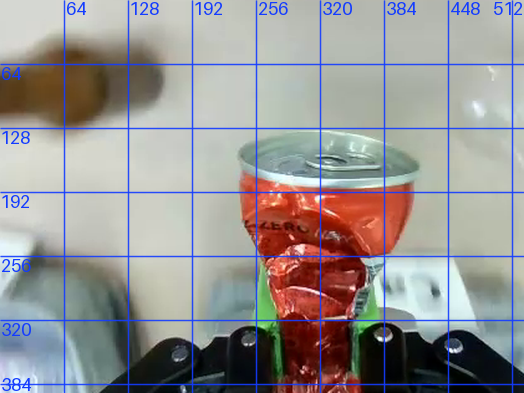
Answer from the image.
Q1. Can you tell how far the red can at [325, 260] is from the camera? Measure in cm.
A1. Approx. 11.9 centimetres.

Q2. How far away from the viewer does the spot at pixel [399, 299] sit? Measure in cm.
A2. Approx. 29.7 centimetres.

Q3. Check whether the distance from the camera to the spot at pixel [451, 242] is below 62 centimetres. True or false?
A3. True.

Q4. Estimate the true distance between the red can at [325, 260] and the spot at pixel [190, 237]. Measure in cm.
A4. Approx. 24.1 centimetres.

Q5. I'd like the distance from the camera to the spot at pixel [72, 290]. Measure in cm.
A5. Approx. 32.4 centimetres.

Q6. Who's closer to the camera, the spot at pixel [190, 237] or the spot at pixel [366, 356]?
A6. The spot at pixel [366, 356].

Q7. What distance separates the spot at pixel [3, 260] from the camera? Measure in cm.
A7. Approx. 32.8 centimetres.

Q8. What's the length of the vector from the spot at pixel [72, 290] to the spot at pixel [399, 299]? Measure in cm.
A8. Approx. 24.1 centimetres.

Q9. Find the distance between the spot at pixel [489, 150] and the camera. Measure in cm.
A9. Approx. 31.2 centimetres.

